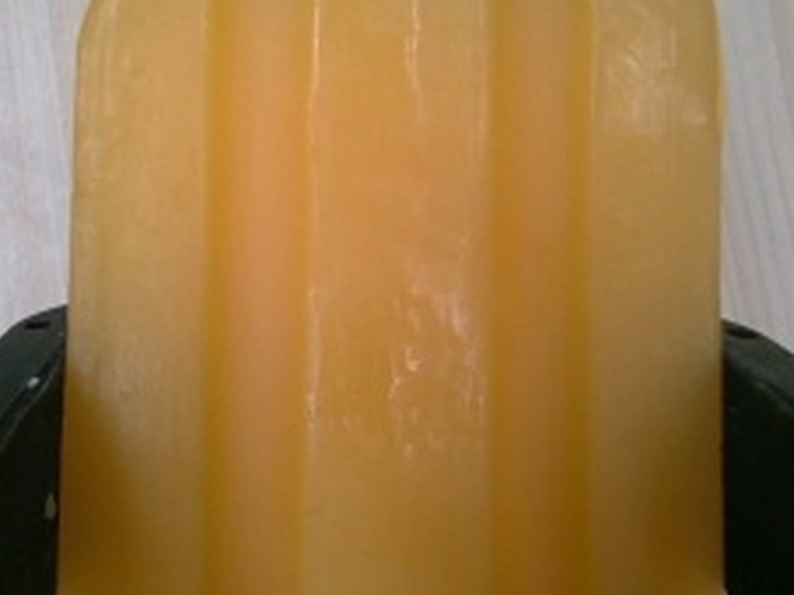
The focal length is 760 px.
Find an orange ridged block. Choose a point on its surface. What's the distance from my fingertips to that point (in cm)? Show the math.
Where the fingertips would meet: pixel (359, 334), depth ≈ 11.2 cm
Orange ridged block: pixel (390, 509), depth ≈ 7.4 cm
Ahead = object depth - fingertip depth = 7.4 - 11.2 = -3.8 cm
Right of the fingertips ≈ 0.0 cm
Down from the fingertips ≈ 1.5 cm
Total distance = sqrt(ahead^2 + right^2 + down^2) = sqrt((-3.8)^2 + 0.0^2 + 1.5^2) = 4.1 cm
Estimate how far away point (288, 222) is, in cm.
7.5
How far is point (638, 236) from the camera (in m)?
0.08
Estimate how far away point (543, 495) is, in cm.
7.6
